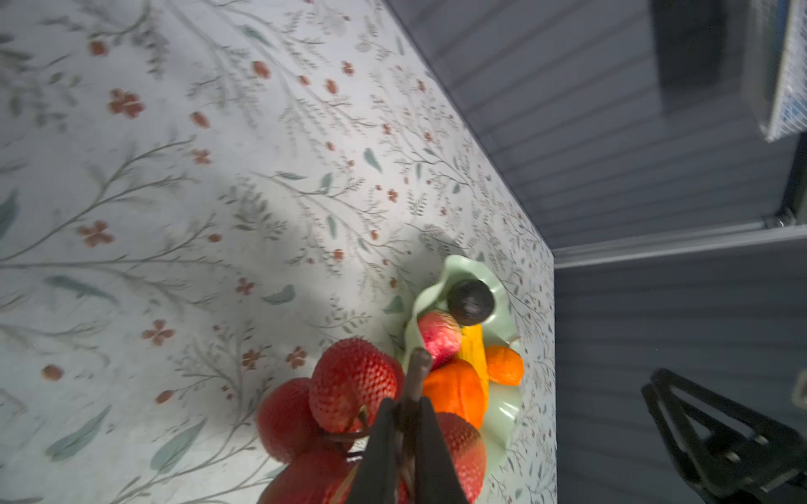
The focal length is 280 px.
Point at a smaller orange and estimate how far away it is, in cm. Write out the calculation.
Location: (505, 364)
Edges: (487, 365), (523, 365)
Apparent size = 523 - 487 = 36 px
Actual size ≈ 4.6 cm
Depth = focal length · actual size / apparent size = 280 · 4.6 / 36 = 35.8 cm
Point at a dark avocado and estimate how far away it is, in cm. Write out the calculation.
Location: (472, 303)
Edges: (448, 308), (492, 296)
Apparent size = √((492 - 448)² + (308 - 296)²) = 46 px
Actual size ≈ 5.0 cm
Depth = focal length · actual size / apparent size = 280 · 5.0 / 46 = 30.4 cm
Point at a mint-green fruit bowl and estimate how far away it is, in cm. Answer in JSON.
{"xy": [500, 333], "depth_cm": 38.5}
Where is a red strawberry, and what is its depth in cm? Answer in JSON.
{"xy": [354, 373], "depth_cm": 11.9}
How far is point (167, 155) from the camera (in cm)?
18.9
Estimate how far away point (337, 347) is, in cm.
12.9
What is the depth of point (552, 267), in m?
0.781
